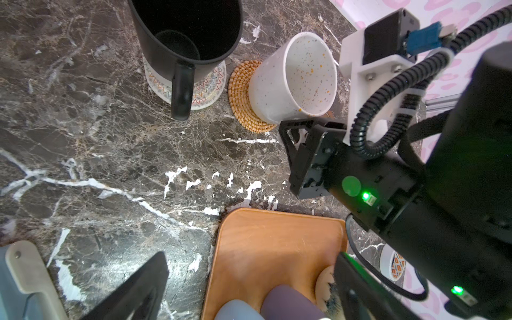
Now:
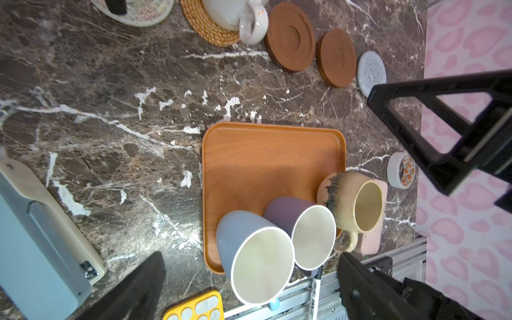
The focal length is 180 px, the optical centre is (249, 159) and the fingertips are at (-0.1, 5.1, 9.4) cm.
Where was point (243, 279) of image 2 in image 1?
out of view
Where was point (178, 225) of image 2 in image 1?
[175, 313]
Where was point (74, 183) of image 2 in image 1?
[78, 263]
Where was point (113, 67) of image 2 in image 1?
[152, 144]
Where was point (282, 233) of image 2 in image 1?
out of view
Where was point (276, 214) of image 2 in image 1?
[273, 310]
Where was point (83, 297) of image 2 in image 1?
out of view
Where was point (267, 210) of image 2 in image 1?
[265, 302]
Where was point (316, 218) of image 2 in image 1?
out of view
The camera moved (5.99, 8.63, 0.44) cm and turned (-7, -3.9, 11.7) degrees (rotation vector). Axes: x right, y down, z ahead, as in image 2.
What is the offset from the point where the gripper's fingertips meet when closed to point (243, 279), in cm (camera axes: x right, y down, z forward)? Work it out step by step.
In image 1: out of view, so can't triangulate
Depth by eye ~ 21.5 cm
Right of the camera ~ -0.7 cm
Down from the camera ~ 13.4 cm
Offset = (right, down, depth) - fingertips = (-0.7, 13.4, 21.5) - (-0.1, 5.1, 9.4) = (-0.6, 8.3, 12.1) cm
Would the fingertips close on that exact spot? no
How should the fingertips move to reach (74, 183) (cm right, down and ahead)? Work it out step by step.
In image 1: (78, 263)
Lens distortion: small
Without the rotation = (78, 263) rotated by (7, 3.9, -11.7) degrees = (129, 258)
Parallax in y = 258 - 183 = 75 px
Pixels from centre = 258 - 159 = 99 px
Depth = (focal length * move down - pixels from centre * move ahead) / parallax = (180 * 8.63 - 99 * 0.44) / 75 = (1553.4 - 43.56) / 75 = 1509.84 / 75 = 20.1 cm
Right of the camera ~ -19.7 cm
Down from the camera ~ 2.5 cm
Offset = (right, down, depth) - fingertips = (-19.7, 2.5, 20.1) - (-0.1, 5.1, 9.4) = (-19.6, -2.6, 10.7) cm
Would the fingertips close on that exact spot? no
